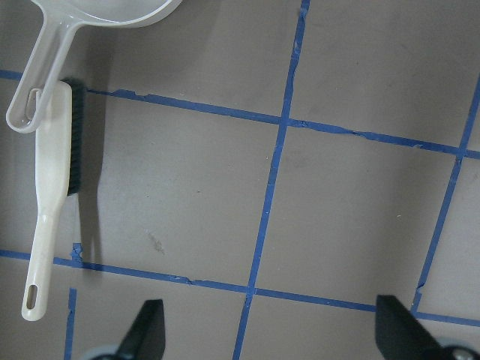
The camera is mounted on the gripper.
Query: How does the arm need to move the fingertips, in the gripper frame, to reach the handle near [25, 112]? In inches, please. Digits only. Positive means left and down and forward.
Result: +9.4, -4.1, +8.5
